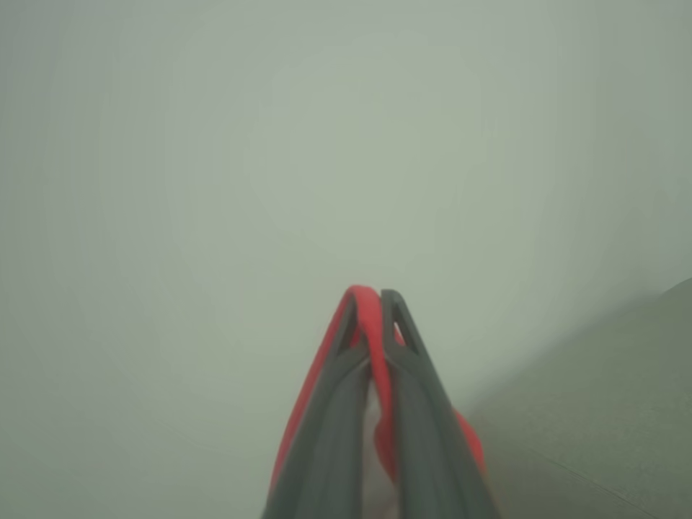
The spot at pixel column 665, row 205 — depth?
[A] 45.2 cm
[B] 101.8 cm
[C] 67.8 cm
[B] 101.8 cm

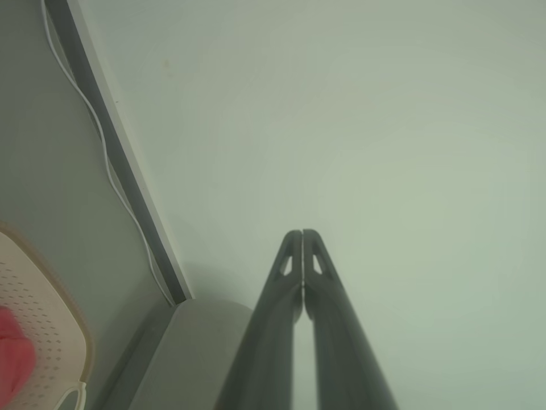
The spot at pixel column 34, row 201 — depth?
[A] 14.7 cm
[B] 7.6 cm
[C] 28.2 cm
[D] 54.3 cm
[D] 54.3 cm

